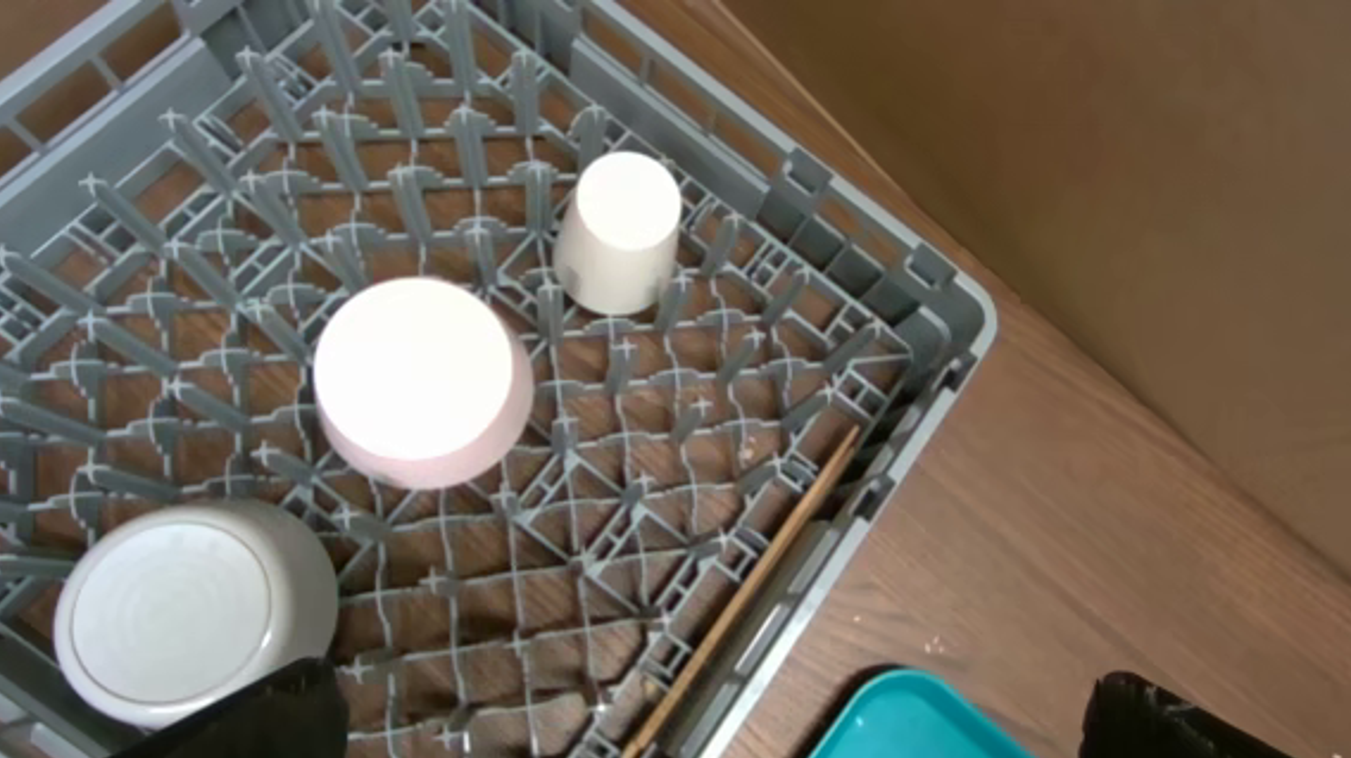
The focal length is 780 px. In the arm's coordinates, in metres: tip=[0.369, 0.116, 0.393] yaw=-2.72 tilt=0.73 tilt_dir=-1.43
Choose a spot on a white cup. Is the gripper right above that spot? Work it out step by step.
White cup: pixel (200, 604)
Where the gripper would land: (562, 633)
Gap right in the image ≈ -0.168 m
Gap up in the image ≈ 0.014 m
Image right, in the arm's axes = (cos(yaw), sin(yaw)) = (cos(-2.72), sin(-2.72)) = (-0.912, -0.409)
Image up, in the arm's axes = (-sin(yaw), cos(yaw)) = (0.409, -0.912)
Move = gap right * image right + gap up * image up = -0.168 * (-0.912, -0.409) + 0.014 * (0.409, -0.912) = (0.159, 0.056) m
Target = tip + move = (0.369, 0.116) + (0.159, 0.056) = (0.528, 0.172) m
Length of the move = sqrt(0.159^2 + 0.056^2) = 0.169 m
Lined up (within 0.02 m)? 0.169 >= 0.02, so no
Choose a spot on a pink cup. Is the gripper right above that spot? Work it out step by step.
Pink cup: pixel (422, 364)
Where the gripper would land: (562, 633)
Gap right in the image ≈ -0.082 m
Gap up in the image ≈ 0.137 m
Image right, in the arm's axes = (cos(yaw), sin(yaw)) = (cos(-2.72), sin(-2.72)) = (-0.912, -0.409)
Image up, in the arm's axes = (-sin(yaw), cos(yaw)) = (0.409, -0.912)
Move = gap right * image right + gap up * image up = -0.082 * (-0.912, -0.409) + 0.137 * (0.409, -0.912) = (0.131, -0.091) m
Target = tip + move = (0.369, 0.116) + (0.131, -0.091) = (0.500, 0.025) m
Length of the move = sqrt(0.131^2 + (-0.091)^2) = 0.160 m
Lined up (within 0.02 m)? 0.160 >= 0.02, so no
